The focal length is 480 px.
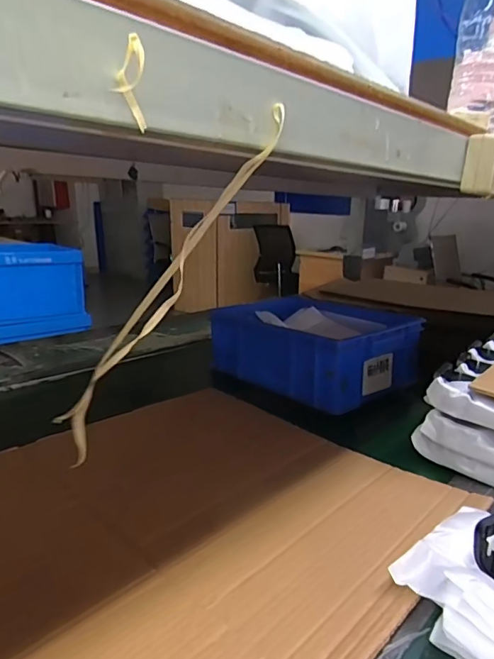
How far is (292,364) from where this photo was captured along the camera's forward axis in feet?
2.988

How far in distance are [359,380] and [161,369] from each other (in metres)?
0.485

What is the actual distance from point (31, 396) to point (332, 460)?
618 mm

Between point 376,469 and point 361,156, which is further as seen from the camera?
point 376,469

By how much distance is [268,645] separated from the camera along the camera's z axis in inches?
15.78

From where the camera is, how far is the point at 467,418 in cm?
67.1

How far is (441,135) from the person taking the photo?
0.427 meters

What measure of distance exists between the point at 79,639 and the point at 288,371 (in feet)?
1.931

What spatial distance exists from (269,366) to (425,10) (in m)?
1.520

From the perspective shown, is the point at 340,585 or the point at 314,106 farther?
the point at 340,585

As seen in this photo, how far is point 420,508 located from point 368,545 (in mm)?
119

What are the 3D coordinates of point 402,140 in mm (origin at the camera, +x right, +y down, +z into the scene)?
(118, -141, 372)

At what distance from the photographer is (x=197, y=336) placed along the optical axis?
137.5 cm

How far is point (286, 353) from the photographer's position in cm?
91.7

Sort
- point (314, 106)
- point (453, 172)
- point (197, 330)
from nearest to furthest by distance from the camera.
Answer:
point (314, 106), point (453, 172), point (197, 330)

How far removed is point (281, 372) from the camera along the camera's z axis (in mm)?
936

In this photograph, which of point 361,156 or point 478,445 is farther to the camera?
point 478,445

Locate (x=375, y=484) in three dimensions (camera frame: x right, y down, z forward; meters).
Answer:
(0.192, 0.232, 0.691)

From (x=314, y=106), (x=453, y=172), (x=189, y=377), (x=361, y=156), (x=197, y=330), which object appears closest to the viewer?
(x=314, y=106)

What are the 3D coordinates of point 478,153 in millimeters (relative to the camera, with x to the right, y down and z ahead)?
(218, -163, 457)

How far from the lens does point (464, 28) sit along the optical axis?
655mm

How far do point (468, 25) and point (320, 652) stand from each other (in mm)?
758

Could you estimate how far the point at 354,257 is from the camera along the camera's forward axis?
81.60 inches
